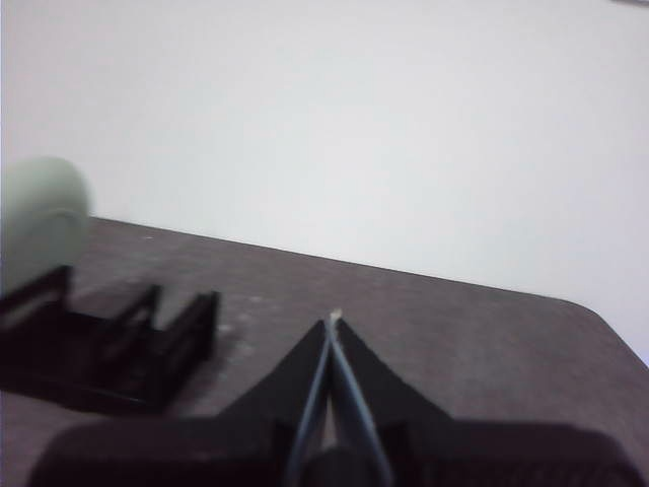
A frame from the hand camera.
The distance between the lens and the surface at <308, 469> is 9.5 centimetres.
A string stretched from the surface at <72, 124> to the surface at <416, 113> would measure 56.8 centimetres.
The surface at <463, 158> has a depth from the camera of 71.9 centimetres.
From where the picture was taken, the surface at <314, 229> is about 78.6 centimetres away.
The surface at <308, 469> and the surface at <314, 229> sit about 69.5 centimetres from each other.
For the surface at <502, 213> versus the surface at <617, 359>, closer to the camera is the surface at <617, 359>.
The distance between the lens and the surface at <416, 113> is 70.5 centimetres.
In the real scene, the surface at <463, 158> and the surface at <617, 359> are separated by 35.4 centimetres, point to point.
